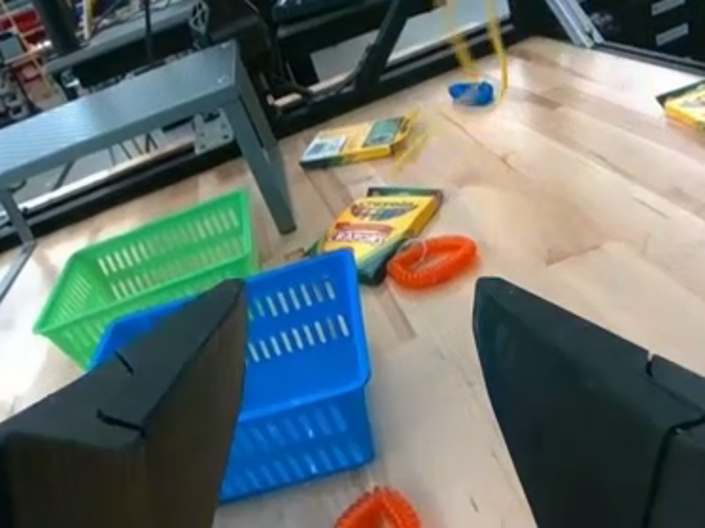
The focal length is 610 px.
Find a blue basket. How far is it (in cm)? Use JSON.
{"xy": [301, 436], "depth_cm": 26.5}
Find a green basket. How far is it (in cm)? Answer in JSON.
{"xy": [184, 252], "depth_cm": 48.8}
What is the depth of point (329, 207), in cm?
53.3
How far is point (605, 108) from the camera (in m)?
0.52
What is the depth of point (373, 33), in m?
1.09
